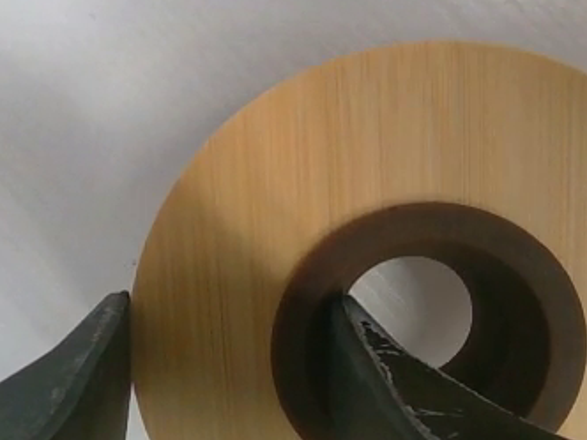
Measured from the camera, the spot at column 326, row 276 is 13.7 centimetres away.
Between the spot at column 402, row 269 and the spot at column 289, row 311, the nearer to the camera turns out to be the spot at column 289, row 311.
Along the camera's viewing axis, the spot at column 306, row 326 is 13.9 centimetres out.
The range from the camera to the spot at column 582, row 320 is 13.9 centimetres.
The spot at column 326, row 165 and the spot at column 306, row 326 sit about 3.3 centimetres from each other.
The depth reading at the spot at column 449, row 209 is 13.5 centimetres.
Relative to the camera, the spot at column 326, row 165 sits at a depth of 13.4 centimetres.
